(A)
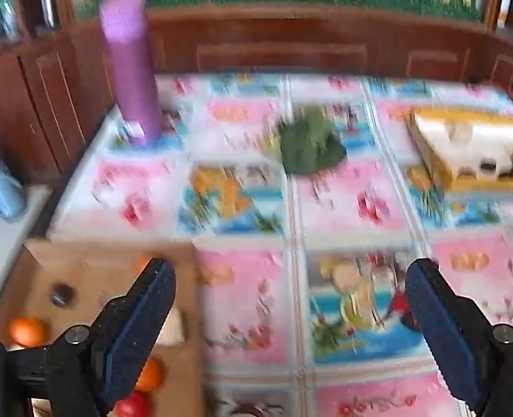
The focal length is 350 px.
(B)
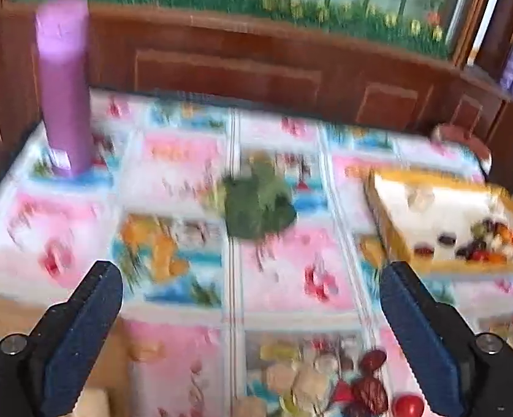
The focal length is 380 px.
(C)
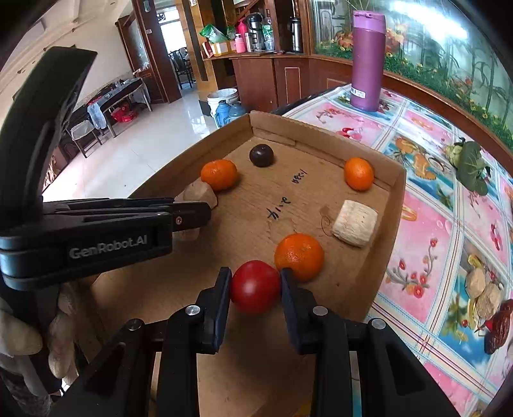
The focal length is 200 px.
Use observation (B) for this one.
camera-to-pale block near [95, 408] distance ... 241 mm
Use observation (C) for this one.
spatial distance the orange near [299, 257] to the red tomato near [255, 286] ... 37 mm
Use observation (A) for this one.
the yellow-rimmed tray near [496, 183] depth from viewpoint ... 359 mm
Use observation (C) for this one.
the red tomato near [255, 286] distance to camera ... 100 mm
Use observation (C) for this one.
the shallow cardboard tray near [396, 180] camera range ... 156 mm
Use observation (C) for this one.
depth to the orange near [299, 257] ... 122 mm
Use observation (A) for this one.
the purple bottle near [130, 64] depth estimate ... 411 mm
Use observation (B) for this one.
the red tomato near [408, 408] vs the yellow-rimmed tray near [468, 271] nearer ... the red tomato
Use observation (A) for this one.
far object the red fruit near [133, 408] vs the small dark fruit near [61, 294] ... the small dark fruit
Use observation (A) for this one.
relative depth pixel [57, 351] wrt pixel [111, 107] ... -507 mm
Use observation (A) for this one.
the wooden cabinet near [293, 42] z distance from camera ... 1193 mm
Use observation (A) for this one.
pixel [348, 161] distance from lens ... 466 mm
